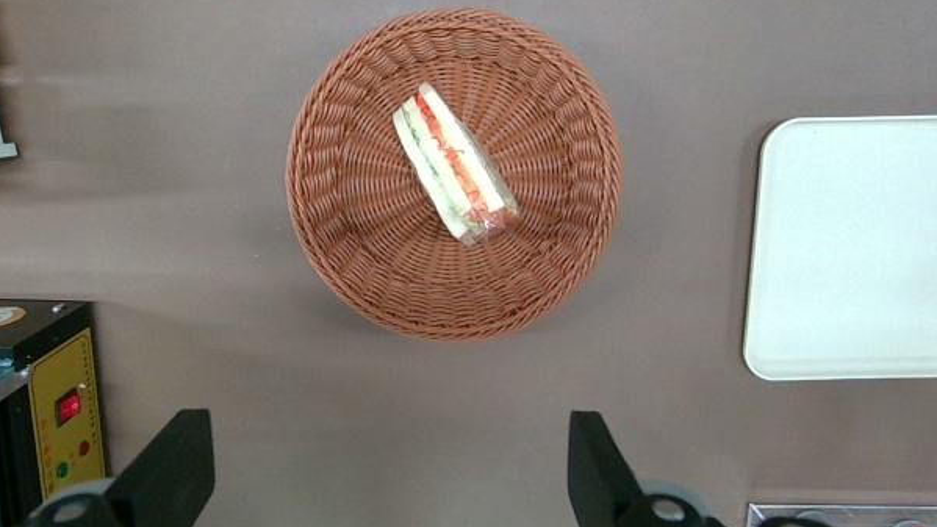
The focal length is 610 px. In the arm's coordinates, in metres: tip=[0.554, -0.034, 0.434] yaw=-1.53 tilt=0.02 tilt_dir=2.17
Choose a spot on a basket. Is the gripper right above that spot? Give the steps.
Basket: at (376, 240)
Going straight down, the gripper lands at: (433, 202)
Gap right in the image ≈ -0.056 m
Gap up in the image ≈ -0.036 m
Image right, in the arm's axes = (cos(yaw), sin(yaw)) = (cos(-1.53), sin(-1.53)) = (0.041, -0.999)
Image up, in the arm's axes = (-sin(yaw), cos(yaw)) = (0.999, 0.041)
Move = gap right · image right + gap up · image up = -0.056 · (0.041, -0.999) + (-0.036) · (0.999, 0.041) = (-0.038, 0.054) m
Target = tip + move = (0.554, -0.034) + (-0.038, 0.054) = (0.516, 0.020) m
Length of the move = √((-0.038)² + 0.054²) = 0.066 m
Lined up (within 0.02 m)? 0.066 ≥ 0.02, so no
